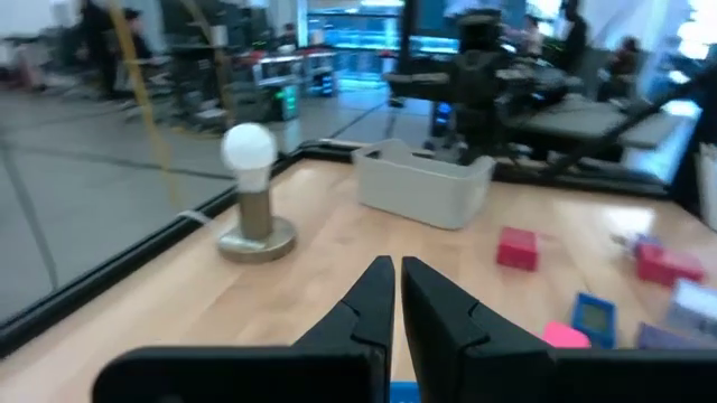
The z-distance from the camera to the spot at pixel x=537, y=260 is 43 centimeters.
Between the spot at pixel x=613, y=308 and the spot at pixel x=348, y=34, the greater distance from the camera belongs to the spot at pixel x=348, y=34.
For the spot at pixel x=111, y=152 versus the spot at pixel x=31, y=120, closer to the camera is the spot at pixel x=111, y=152.
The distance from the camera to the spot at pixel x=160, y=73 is 427 centimeters.
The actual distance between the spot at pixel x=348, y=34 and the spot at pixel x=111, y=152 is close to 300 centimeters.
